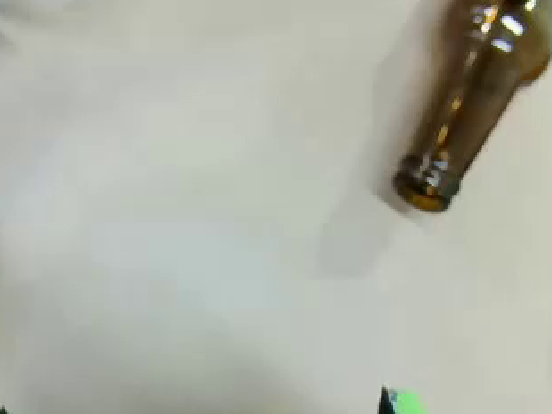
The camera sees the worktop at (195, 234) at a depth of 0.258 m.
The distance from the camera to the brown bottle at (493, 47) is 0.263 m.
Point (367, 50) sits 0.293 m from the camera.
